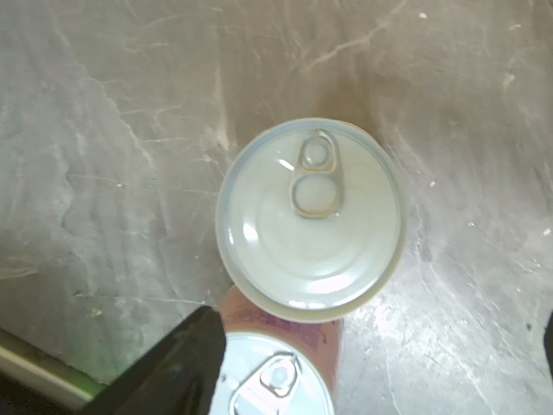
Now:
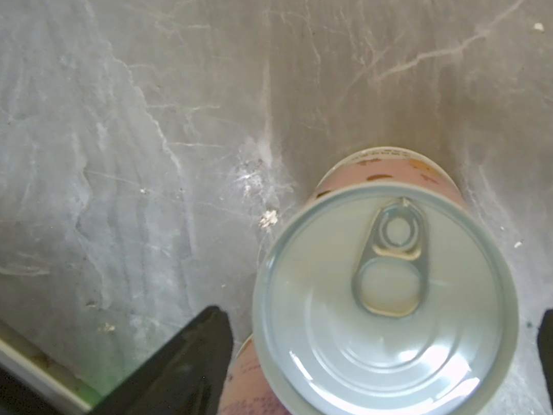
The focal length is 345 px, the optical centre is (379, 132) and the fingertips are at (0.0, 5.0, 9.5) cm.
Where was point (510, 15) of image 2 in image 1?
[401, 9]
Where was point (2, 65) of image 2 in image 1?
out of view
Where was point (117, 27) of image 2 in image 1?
[90, 52]
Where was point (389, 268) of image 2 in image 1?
[313, 182]
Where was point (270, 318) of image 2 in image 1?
[230, 234]
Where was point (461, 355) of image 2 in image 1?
[374, 239]
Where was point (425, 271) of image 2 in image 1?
[340, 180]
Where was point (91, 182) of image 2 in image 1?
[73, 184]
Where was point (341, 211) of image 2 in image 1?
[273, 146]
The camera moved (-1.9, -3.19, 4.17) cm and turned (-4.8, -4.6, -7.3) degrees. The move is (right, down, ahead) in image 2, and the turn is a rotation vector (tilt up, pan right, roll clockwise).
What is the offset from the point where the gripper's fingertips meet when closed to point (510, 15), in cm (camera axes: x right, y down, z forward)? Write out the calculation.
Same point in image 1: (401, 9)
Lens distortion: small
Without the rotation = (401, 9) rotated by (4.8, 4.6, 7.3) degrees = (448, -20)
Shift in x = 448 − 510 = -62 px
Pixels from centre = 448 − 379 = 69 px
Depth = (focal length × move right − pixels from centre × move ahead) ÷ shift = (345 × (-1.9) − 69 × 4.17) ÷ (-62) = (-655.5 − 287.73) ÷ (-62) = -943.23 ÷ (-62) = 15.2 cm
Right of the camera ≈ 5.8 cm
Down from the camera ≈ -4.8 cm
Offset = (right, down, depth) − fingertips = (5.8, -4.8, 15.2) − (0.0, 5.0, 9.5) = (5.8, -9.8, 5.7) cm
Is that point where the fingertips would close? no
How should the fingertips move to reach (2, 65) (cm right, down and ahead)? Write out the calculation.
Same point in image 1: out of view, so can't triangulate
Depth by eye ≈ 15.6 cm
Right of the camera ≈ -17.1 cm
Down from the camera ≈ -2.8 cm
Offset = (right, down, depth) − fingertips = (-17.1, -2.8, 15.6) − (0.0, 5.0, 9.5) = (-17.1, -7.8, 6.1) cm
Is that point where the fingertips would close? no
